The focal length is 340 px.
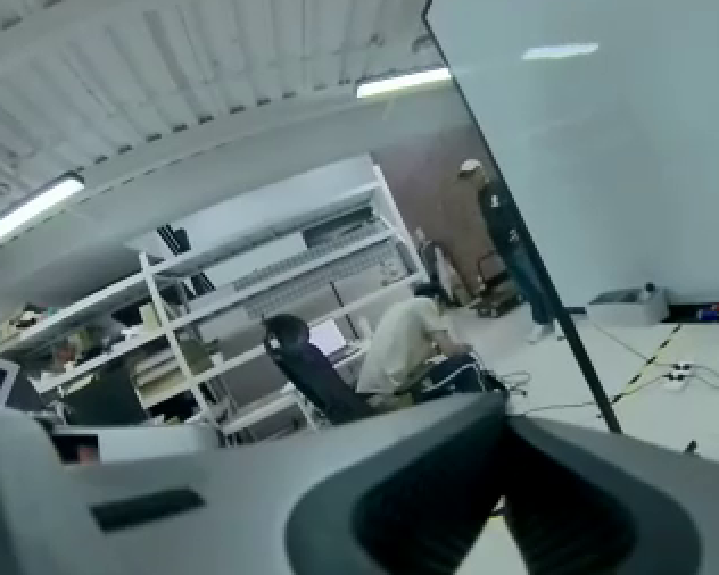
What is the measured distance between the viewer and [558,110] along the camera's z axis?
1.567 ft

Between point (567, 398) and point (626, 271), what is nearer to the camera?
point (626, 271)

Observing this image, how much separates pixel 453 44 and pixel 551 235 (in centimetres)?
53.4

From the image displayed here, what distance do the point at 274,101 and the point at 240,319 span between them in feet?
8.557

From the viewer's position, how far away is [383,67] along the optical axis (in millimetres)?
2918

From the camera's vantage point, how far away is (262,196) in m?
5.233

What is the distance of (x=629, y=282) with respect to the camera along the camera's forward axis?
0.503m

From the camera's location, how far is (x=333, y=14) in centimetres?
209.6

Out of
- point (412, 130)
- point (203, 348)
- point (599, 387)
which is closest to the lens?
point (599, 387)

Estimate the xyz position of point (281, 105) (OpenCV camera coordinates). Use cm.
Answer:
(-82.0, -162.1, 308.2)

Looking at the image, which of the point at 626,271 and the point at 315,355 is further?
the point at 315,355

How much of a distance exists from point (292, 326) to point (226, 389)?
2.240m

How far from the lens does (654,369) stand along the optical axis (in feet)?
4.649

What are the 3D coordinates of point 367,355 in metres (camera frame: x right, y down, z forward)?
(0.035, 0.369, 1.945)

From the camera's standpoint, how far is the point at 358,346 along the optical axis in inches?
102.49

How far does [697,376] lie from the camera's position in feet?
3.724

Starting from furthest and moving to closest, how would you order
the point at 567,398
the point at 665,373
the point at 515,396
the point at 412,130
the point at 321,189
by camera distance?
1. the point at 321,189
2. the point at 412,130
3. the point at 515,396
4. the point at 567,398
5. the point at 665,373

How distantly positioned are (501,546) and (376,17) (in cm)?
325.0

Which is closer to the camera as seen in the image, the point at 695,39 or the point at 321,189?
the point at 695,39

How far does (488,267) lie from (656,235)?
468.1 cm

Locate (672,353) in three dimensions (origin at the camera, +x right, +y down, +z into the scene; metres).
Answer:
(1.702, 0.472, 1.409)

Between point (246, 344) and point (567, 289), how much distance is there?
4347 mm

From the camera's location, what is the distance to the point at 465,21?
60.5cm
